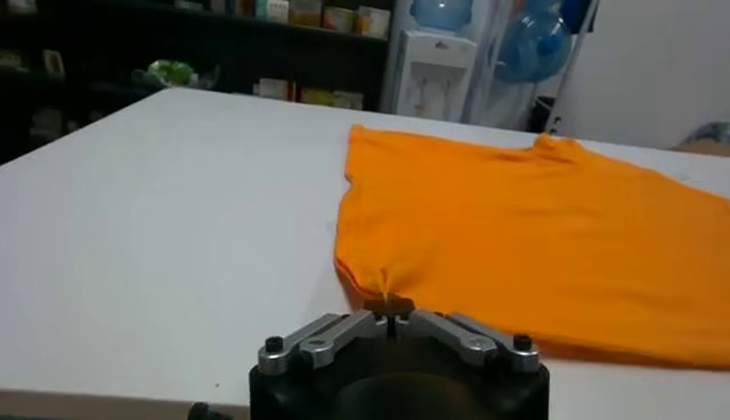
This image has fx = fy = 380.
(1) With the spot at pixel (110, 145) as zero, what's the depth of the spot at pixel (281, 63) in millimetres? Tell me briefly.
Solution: By about 1448 millimetres.
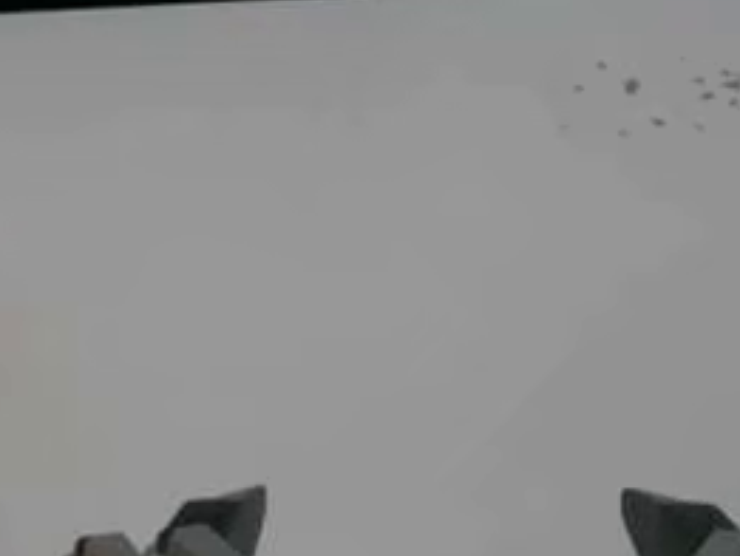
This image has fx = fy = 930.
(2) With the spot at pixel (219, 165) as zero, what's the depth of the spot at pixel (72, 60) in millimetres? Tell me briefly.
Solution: By about 127 millimetres.
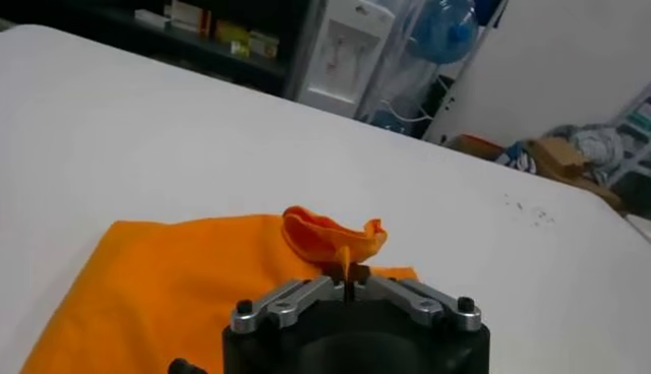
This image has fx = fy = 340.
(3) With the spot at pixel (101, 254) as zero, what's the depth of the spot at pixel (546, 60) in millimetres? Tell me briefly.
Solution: By about 1684 millimetres.
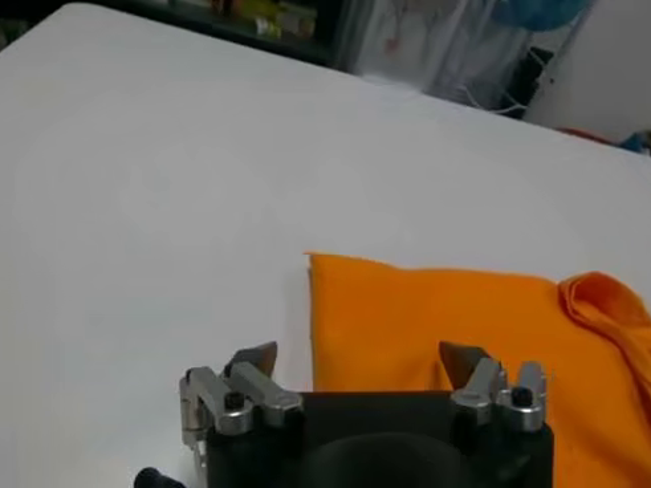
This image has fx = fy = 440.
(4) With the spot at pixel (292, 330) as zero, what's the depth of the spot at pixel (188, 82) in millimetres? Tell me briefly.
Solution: By about 190 millimetres.
